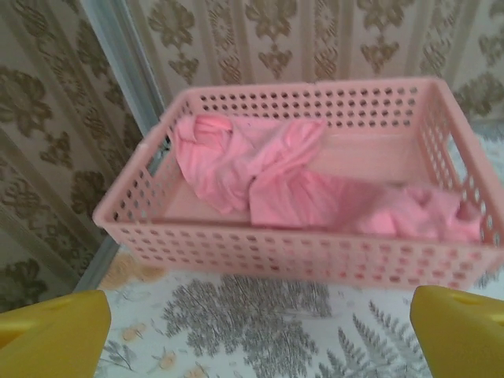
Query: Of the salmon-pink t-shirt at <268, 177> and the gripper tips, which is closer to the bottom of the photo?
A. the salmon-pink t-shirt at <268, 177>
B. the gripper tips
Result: B. the gripper tips
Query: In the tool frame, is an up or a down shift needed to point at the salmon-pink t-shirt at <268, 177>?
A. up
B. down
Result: B. down
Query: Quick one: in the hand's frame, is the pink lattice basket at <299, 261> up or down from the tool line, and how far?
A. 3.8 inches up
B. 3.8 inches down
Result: B. 3.8 inches down
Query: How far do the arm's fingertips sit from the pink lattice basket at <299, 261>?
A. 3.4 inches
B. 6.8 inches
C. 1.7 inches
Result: B. 6.8 inches
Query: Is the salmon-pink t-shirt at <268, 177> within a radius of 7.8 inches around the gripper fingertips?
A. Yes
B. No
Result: B. No
